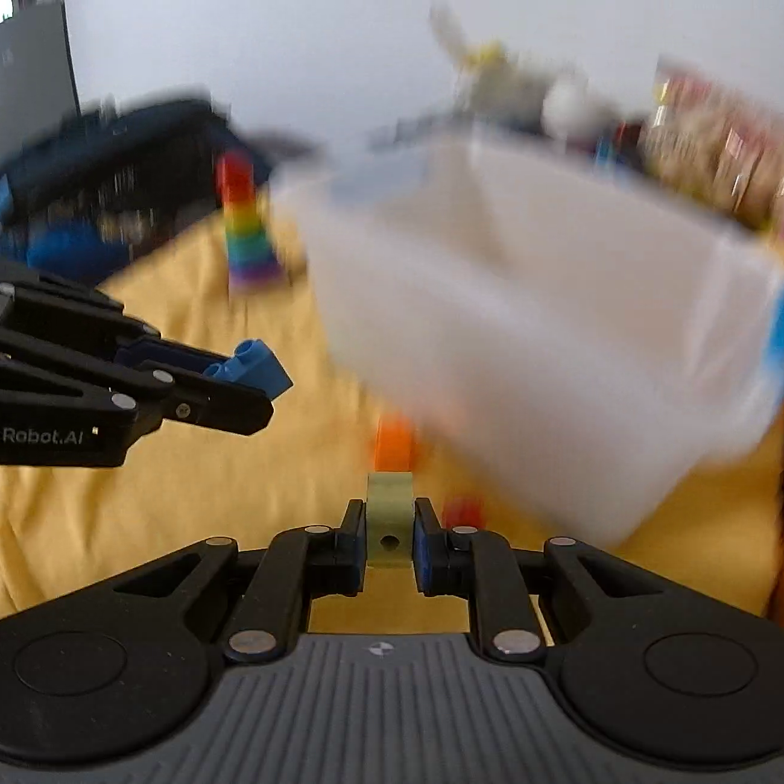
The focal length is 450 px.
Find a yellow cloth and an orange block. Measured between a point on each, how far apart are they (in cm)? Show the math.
Yellow cloth: pixel (92, 513), depth ≈ 23.2 cm
Orange block: pixel (394, 444), depth ≈ 25.3 cm
Offset across the image ≈ 19.4 cm
Depth offset = 25.3 - 23.2 = 2.1 cm
Straight-line distance = √(offset across the image² + depth offset²) = √(19.4² + 2.1²) = 19.5 cm
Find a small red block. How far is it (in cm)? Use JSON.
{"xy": [463, 511], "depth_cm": 21.8}
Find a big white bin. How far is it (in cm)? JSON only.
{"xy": [544, 338], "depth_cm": 13.2}
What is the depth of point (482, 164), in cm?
29.6
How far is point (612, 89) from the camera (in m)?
0.463
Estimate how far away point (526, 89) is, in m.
0.469
